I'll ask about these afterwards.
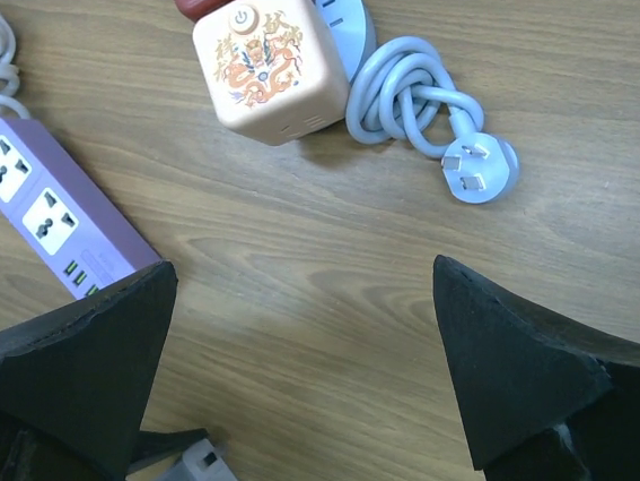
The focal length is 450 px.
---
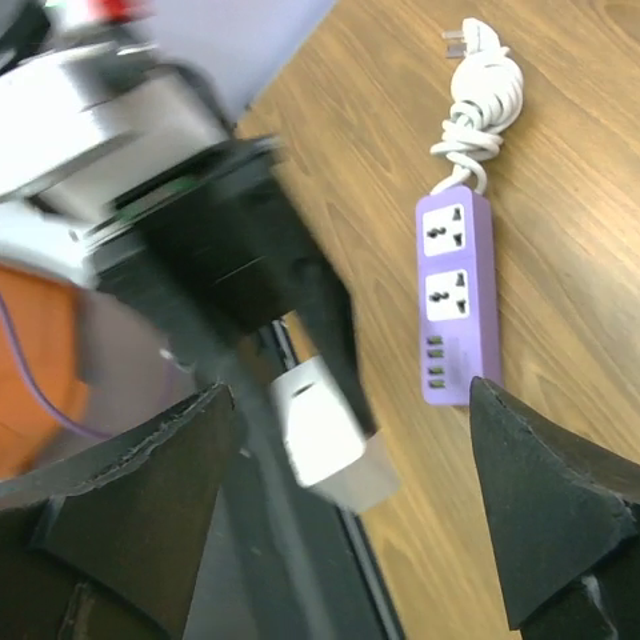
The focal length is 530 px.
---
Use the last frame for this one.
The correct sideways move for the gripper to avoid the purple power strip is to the left.
